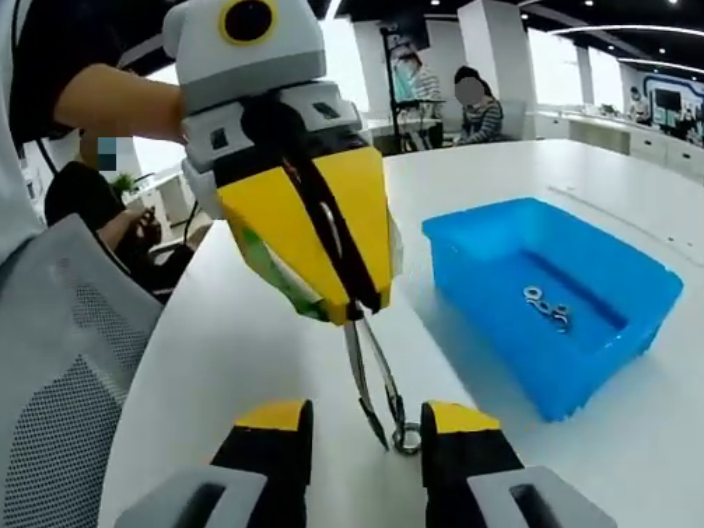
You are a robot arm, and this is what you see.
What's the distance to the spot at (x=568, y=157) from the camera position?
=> 57.5 cm
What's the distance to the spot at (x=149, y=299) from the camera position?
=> 27.9 cm
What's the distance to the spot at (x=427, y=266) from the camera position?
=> 26.4 cm
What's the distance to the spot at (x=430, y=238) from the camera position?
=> 20.8 cm
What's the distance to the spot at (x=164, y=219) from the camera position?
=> 310.7 cm
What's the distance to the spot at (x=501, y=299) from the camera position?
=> 14.0 cm
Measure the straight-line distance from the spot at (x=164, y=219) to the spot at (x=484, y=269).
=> 384.9 cm
